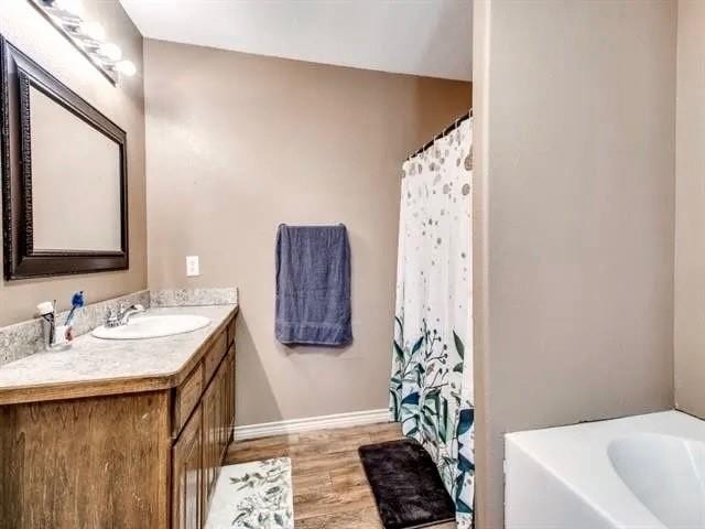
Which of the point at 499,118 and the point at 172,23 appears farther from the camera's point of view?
the point at 172,23

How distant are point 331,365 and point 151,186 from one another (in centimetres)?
159

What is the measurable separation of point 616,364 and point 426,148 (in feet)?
4.26

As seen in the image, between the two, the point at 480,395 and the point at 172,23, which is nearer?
the point at 480,395

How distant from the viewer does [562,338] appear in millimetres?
1033

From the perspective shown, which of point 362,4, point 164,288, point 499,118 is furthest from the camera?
point 164,288

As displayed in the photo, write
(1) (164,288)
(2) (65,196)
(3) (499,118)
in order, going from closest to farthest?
(3) (499,118) < (2) (65,196) < (1) (164,288)

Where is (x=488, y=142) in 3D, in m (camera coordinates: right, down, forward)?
(0.42, -0.37, 0.98)

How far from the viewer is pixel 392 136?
224 cm

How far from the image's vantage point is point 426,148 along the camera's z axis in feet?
5.83

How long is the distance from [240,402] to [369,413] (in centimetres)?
87

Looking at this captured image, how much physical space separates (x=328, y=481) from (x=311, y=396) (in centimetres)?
57

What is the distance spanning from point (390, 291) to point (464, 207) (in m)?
1.00

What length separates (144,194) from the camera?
1.91 meters

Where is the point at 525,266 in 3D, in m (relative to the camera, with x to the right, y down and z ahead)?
(0.55, 0.01, 1.00)

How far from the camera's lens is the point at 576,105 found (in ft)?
3.37

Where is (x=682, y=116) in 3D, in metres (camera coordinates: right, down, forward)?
(1.13, -0.51, 1.09)

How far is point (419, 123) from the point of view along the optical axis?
7.48 feet

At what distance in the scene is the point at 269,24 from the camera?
1770mm

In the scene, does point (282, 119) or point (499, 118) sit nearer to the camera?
point (499, 118)

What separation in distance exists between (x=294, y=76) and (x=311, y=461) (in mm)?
2375

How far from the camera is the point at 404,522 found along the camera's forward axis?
1.39m

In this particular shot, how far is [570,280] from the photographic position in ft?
3.40
